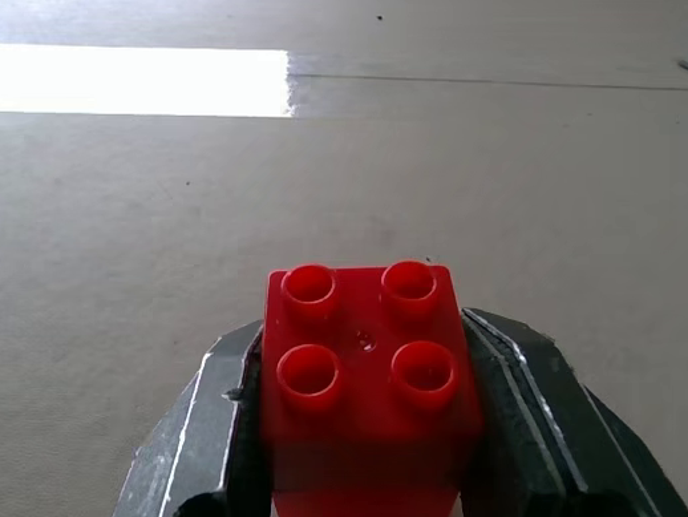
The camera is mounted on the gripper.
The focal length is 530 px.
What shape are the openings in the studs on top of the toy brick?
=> Round
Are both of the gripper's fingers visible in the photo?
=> Yes, both are visible.
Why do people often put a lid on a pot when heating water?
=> A lid traps heat, so the water boils faster.
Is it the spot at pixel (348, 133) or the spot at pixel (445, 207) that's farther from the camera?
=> The spot at pixel (348, 133) is deeper.
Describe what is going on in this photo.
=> A red toy building brick sits between two dark gripper fingers at the bottom of the view. Behind it is a plain greyish surface with a few dark specks and a thin line across it. A bright white strip of light shows at the upper left.
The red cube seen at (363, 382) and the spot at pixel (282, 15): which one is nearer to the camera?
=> Pretty sure it's the red cube seen at (363, 382).
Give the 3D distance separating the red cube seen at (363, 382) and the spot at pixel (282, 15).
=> They're about 21.4 centimetres apart.
